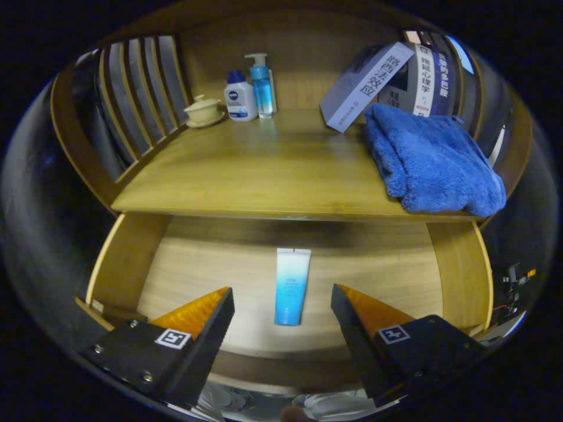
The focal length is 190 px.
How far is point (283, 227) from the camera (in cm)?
31.5
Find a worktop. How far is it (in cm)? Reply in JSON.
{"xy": [255, 170], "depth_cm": 22.4}
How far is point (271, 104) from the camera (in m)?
0.323
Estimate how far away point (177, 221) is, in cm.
33.3
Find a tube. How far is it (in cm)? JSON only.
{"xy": [292, 285], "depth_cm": 23.7}
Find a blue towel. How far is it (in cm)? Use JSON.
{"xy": [431, 157], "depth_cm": 13.9}
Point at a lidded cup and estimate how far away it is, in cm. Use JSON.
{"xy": [203, 109], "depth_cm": 29.8}
